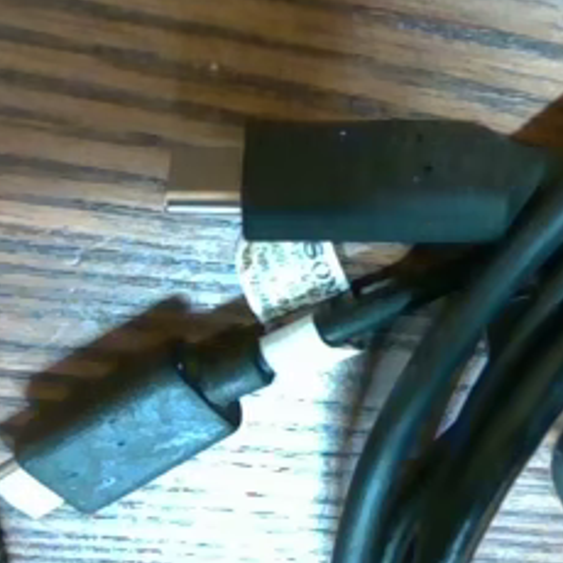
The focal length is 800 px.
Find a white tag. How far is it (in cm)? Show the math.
Pixel: (290, 272)
Edges: (242, 288), (335, 250)
Size in pixels = √((335 − 242)² + (288 − 250)²) = 100 px
Physical size ≈ 1.1 cm
Depth = focal length × physical size ÷ size in pixels = 800 × 1.1 ÷ 100 = 8.8 cm
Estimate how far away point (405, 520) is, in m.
0.09
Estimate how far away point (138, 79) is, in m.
0.07
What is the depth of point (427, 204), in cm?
7.4
